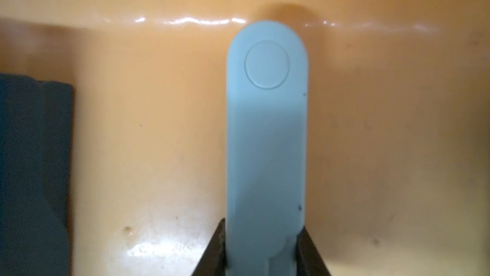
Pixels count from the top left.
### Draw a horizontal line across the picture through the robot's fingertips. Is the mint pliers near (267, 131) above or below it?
above

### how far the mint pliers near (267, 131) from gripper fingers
5.5 cm

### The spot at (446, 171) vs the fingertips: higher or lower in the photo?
higher

